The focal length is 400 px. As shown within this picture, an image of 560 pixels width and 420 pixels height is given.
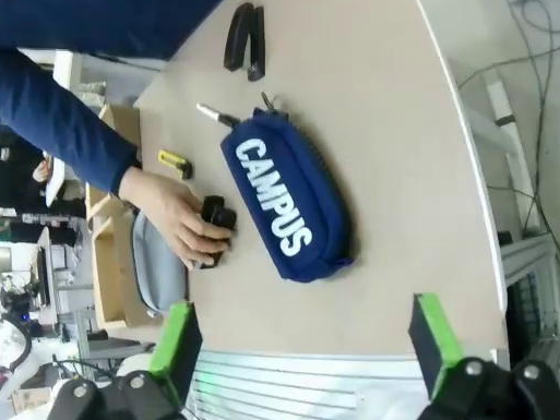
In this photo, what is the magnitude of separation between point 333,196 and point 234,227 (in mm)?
227

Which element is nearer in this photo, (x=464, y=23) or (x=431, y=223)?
(x=431, y=223)

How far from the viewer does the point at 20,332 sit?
101.9 cm

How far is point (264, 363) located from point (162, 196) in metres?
0.415

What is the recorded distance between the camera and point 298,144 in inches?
17.46

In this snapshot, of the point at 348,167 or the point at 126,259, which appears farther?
the point at 126,259

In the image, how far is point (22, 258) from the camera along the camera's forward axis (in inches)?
222.76

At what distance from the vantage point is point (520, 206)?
3.412 ft

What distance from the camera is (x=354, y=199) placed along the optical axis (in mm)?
431

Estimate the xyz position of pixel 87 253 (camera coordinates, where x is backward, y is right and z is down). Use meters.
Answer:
(-5.286, -2.818, 0.648)

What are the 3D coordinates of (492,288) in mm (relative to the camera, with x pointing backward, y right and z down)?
(-312, 190, 71)

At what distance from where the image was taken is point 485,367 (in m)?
0.093

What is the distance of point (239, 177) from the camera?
45.6cm

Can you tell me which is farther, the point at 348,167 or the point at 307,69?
the point at 307,69

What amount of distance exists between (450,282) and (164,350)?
0.303 metres

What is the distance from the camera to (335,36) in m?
0.447

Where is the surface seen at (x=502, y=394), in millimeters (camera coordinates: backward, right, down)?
(-87, 60, 50)

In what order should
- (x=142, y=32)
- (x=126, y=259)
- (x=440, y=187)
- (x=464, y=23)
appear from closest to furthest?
(x=440, y=187)
(x=142, y=32)
(x=126, y=259)
(x=464, y=23)

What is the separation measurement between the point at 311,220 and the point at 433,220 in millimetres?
127

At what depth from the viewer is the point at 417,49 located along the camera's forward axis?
36.4 centimetres

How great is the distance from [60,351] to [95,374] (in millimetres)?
387

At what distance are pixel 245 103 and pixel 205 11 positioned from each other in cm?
28.4

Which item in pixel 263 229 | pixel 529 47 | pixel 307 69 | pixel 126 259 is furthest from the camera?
pixel 529 47
